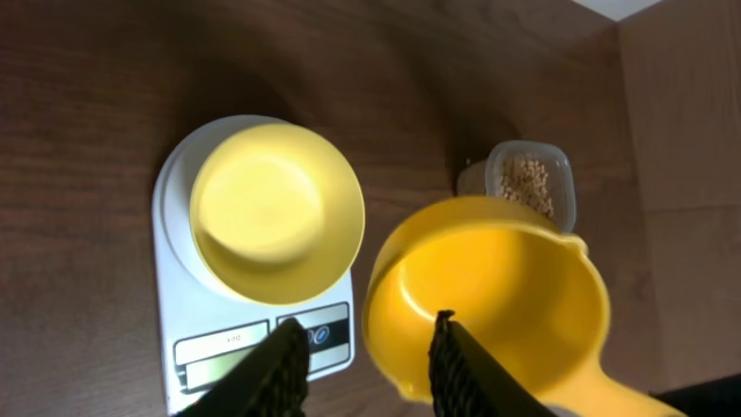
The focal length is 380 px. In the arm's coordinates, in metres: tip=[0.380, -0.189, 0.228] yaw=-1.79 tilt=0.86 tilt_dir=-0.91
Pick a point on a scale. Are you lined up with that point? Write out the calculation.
Scale: pixel (214, 324)
Spot straight below the gripper: (195, 295)
Gap right in the picture ≈ 0.015 m
Gap up in the picture ≈ -0.021 m
Picture right, in the arm's axes = (cos(yaw), sin(yaw)) = (cos(-1.79), sin(-1.79)) = (-0.217, -0.976)
Picture up, in the arm's axes = (-sin(yaw), cos(yaw)) = (0.976, -0.217)
Move = gap right * picture right + gap up * picture up = 0.015 * (-0.217, -0.976) + (-0.021) * (0.976, -0.217) = (-0.024, -0.010) m
New position = tip + move = (0.380, -0.189) + (-0.024, -0.010) = (0.356, -0.199) m
Distance to move = sqrt((-0.024)^2 + (-0.010)^2) = 0.026 m
Lined up (within 0.02 m)? 0.026 >= 0.02, so no
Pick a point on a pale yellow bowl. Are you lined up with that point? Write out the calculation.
Pale yellow bowl: pixel (276, 197)
Spot straight below the gripper: (195, 295)
Gap right in the picture ≈ 0.047 m
Gap up in the picture ≈ 0.073 m
Picture right, in the arm's axes = (cos(yaw), sin(yaw)) = (cos(-1.79), sin(-1.79)) = (-0.217, -0.976)
Picture up, in the arm's axes = (-sin(yaw), cos(yaw)) = (0.976, -0.217)
Move = gap right * picture right + gap up * picture up = 0.047 * (-0.217, -0.976) + 0.073 * (0.976, -0.217) = (0.061, -0.062) m
New position = tip + move = (0.380, -0.189) + (0.061, -0.062) = (0.441, -0.251) m
Distance to move = sqrt(0.061^2 + (-0.062)^2) = 0.087 m
Lined up (within 0.02 m)? 0.087 >= 0.02, so no
